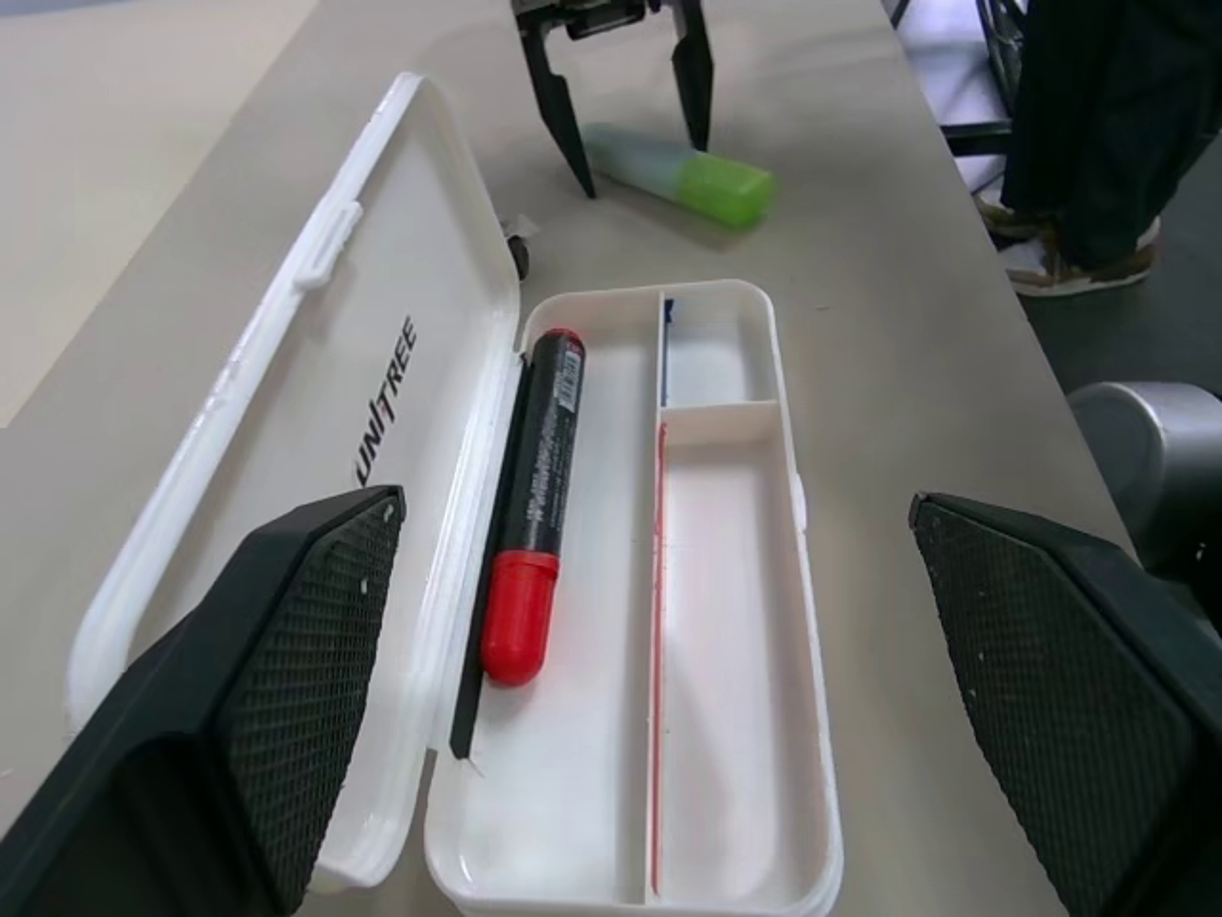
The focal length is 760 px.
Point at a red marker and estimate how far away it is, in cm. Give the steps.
Pixel: (527, 558)
Edges: (508, 503), (564, 511)
Size in the image = sqrt((564 - 508)^2 + (511 - 503)^2) = 57 px
True size: about 1.5 cm
Distance = focal length * true size / size in the image = 760 * 1.5 / 57 = 20.0 cm
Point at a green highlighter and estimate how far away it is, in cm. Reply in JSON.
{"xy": [732, 191], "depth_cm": 29.1}
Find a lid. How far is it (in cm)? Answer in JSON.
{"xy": [371, 371], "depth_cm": 17.4}
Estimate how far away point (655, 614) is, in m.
0.187
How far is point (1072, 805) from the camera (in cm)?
6.8
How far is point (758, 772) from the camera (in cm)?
16.2
